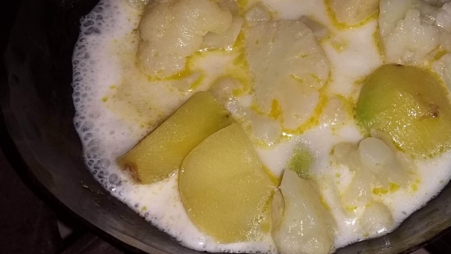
> Estimate depth: the surface at (303, 64).
A. 1729 mm
B. 812 mm
C. 381 mm
D. 3680 mm
C
> Estimate depth: the yellow potato slice at (225, 186).
A. 237 mm
B. 513 mm
C. 349 mm
D. 161 mm
C
> Estimate depth: the cauliflower floret at (188, 19).
A. 394 mm
B. 97 mm
C. 48 mm
D. 195 mm
A
> Estimate depth: the surface at (405, 9).
A. 398 mm
B. 245 mm
A
> Estimate depth: the surface at (297, 109).
A. 180 mm
B. 376 mm
C. 86 mm
B
> Estimate depth: the surface at (209, 9).
A. 395 mm
B. 253 mm
A
